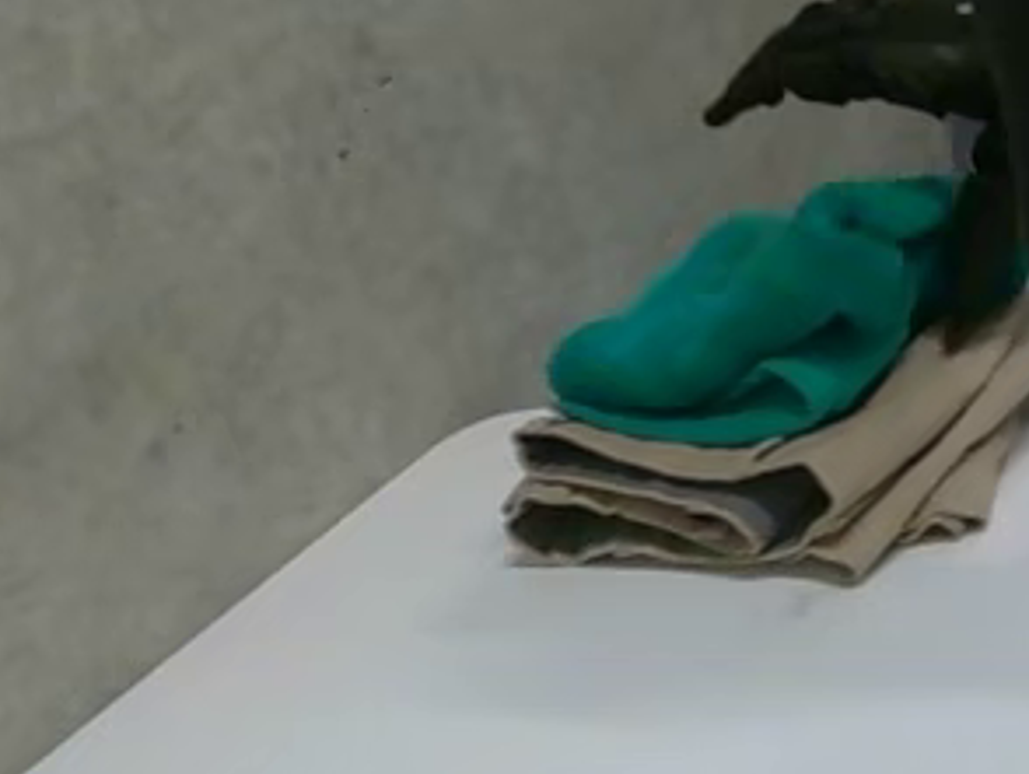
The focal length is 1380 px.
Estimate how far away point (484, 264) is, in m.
1.030
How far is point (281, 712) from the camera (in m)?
0.655
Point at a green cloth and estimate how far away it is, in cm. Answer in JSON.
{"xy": [785, 316], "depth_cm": 56.3}
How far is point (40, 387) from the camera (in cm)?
76.8
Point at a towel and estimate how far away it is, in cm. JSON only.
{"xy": [824, 502], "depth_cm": 56.3}
